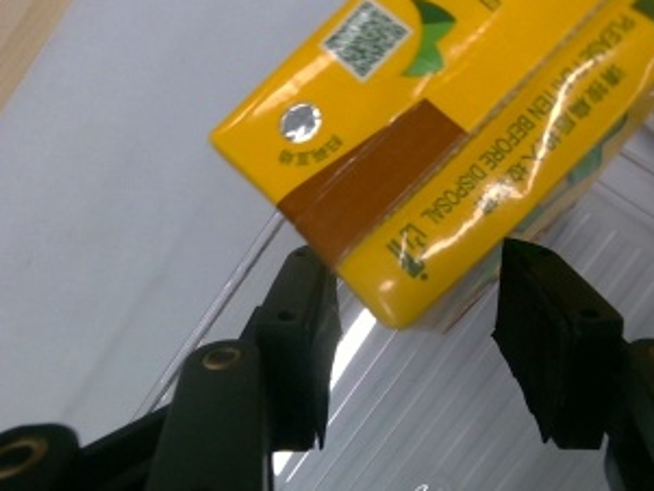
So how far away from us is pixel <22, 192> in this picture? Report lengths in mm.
Around 224 mm.

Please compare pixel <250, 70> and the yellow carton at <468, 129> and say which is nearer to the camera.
The yellow carton at <468, 129>.

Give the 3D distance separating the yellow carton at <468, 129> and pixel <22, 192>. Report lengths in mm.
Around 211 mm.

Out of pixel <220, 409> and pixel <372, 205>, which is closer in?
Pixel <220, 409>.

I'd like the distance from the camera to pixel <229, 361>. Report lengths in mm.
Around 72 mm.

